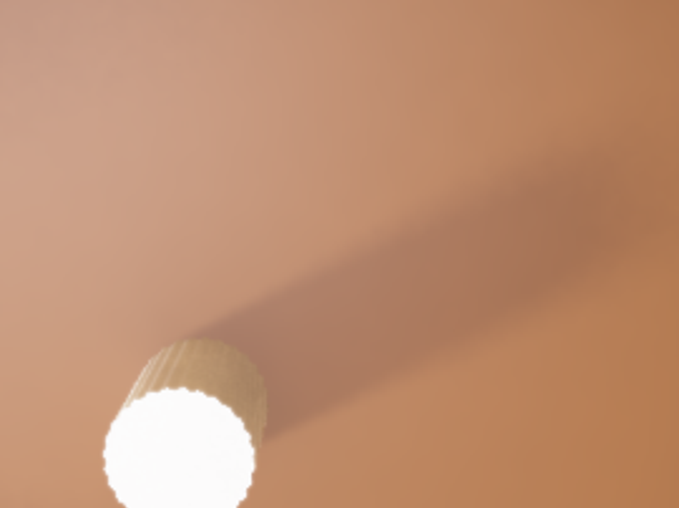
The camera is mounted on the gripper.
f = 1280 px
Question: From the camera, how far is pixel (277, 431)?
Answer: 19.6cm

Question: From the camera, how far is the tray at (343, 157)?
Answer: 18.6cm

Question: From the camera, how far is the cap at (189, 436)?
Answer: 17.1cm

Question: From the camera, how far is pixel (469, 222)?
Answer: 18.8cm

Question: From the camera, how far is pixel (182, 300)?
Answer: 19.1cm

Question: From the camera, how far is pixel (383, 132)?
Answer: 18.5cm

